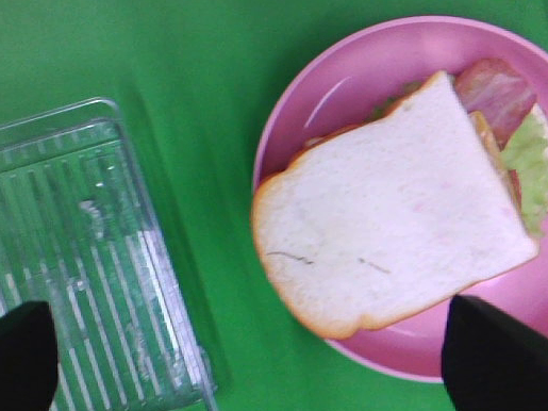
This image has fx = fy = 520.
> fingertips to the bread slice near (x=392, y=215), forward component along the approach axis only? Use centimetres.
16.0 centimetres
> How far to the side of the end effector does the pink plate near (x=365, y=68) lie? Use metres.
0.072 metres right
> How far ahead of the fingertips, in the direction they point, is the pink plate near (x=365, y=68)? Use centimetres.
21.7 centimetres
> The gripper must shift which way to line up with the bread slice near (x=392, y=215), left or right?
Right
